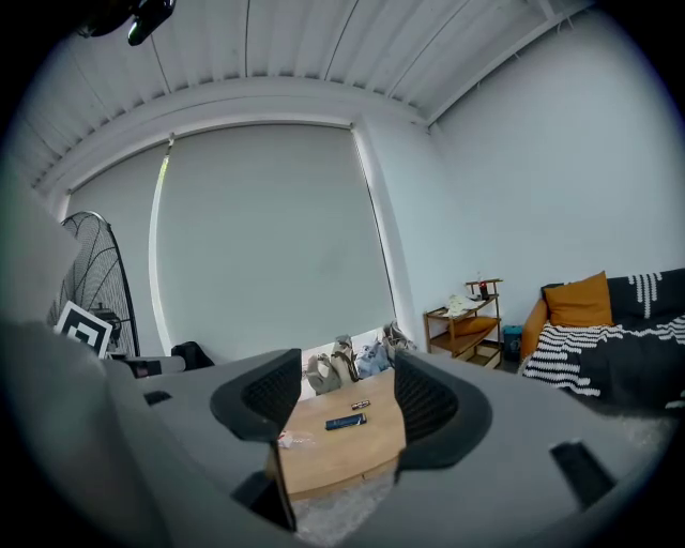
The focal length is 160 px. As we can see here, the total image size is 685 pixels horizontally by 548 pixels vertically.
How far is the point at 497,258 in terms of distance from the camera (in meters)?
1.25

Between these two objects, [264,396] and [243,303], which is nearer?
[264,396]

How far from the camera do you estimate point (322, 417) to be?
56.9cm

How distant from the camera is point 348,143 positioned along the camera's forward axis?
1.28 m

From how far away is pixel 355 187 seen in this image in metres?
1.25

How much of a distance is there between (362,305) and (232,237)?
1.00m

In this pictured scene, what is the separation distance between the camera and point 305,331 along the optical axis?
101.0cm

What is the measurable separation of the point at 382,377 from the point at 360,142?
1891mm

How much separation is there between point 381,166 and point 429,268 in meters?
0.89

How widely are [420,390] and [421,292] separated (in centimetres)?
117.4

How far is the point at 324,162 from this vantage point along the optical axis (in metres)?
1.18

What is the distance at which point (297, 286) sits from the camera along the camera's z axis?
1.02 meters

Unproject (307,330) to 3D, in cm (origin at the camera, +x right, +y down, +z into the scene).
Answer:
(-25.4, 36.5, 101.6)

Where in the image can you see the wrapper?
[292,439]

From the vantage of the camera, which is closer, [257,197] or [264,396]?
[264,396]

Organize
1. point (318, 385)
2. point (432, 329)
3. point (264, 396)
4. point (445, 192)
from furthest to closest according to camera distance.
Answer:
point (445, 192), point (432, 329), point (318, 385), point (264, 396)

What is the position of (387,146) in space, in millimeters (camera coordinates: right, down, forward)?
(371, -1155, 1209)

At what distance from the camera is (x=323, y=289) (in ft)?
3.54
